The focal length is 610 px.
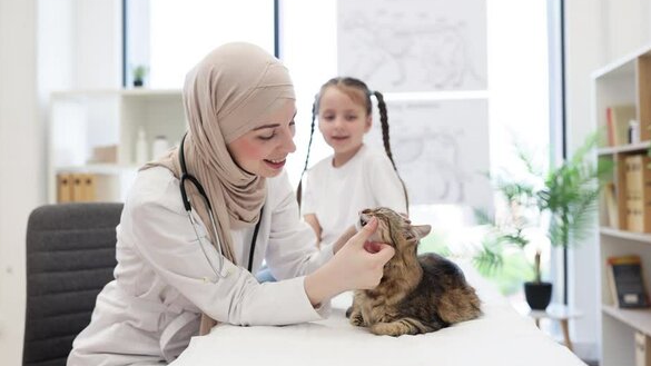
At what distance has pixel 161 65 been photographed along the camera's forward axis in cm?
478

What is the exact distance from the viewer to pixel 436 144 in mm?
4376

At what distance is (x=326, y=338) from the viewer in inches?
46.7

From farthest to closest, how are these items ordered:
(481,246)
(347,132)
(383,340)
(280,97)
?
(481,246) → (347,132) → (280,97) → (383,340)

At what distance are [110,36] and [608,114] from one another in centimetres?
353

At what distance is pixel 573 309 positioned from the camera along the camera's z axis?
4.16 metres

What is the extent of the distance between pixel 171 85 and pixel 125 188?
0.91 meters

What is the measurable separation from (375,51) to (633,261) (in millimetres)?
2194

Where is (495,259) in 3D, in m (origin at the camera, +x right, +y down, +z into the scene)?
(1.12, 0.50, 4.03)

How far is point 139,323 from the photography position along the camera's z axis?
1.44 m

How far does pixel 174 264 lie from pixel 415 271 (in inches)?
20.8

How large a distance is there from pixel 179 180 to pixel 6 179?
3.25 m

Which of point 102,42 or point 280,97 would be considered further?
point 102,42

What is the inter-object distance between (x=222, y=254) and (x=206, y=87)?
389mm

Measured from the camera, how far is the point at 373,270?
4.03 feet

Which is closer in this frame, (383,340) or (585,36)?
(383,340)

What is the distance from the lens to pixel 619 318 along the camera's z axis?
350 cm

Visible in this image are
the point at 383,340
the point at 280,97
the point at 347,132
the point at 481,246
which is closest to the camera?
the point at 383,340

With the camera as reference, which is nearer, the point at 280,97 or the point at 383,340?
the point at 383,340

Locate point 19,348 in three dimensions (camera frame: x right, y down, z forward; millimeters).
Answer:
(-2062, 1117, 4094)

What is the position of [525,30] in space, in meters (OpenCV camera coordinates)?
(1.47, -1.12, 4.49)

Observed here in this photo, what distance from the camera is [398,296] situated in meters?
1.32

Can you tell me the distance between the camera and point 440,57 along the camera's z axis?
4.41 meters
